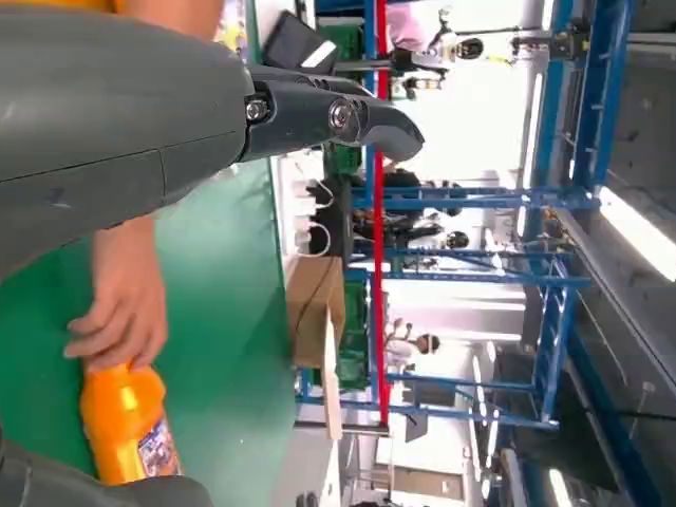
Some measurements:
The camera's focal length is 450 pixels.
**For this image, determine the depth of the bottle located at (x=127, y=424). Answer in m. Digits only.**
0.402

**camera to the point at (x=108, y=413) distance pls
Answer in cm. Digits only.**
39.7

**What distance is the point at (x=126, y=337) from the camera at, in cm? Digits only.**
40.1

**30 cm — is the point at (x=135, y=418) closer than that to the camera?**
No

